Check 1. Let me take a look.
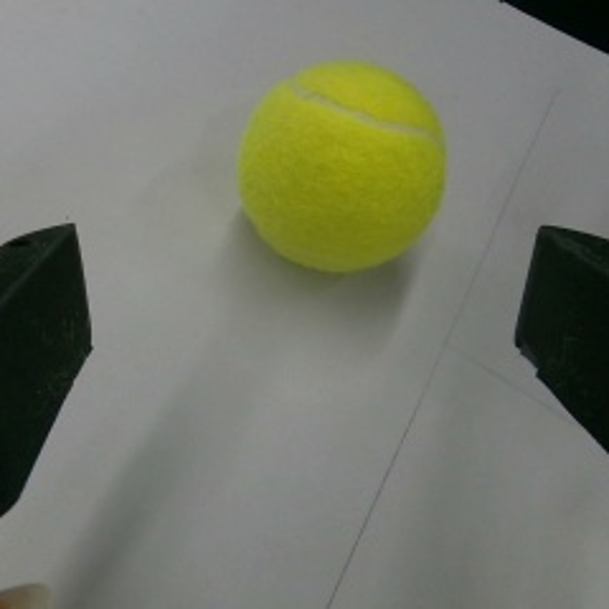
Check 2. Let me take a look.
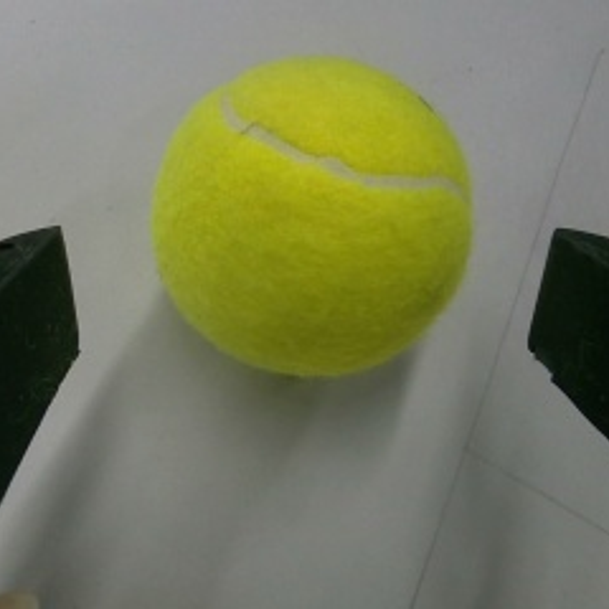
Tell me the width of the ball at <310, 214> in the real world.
roughly 59 millimeters
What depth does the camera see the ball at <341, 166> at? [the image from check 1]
roughly 150 millimeters
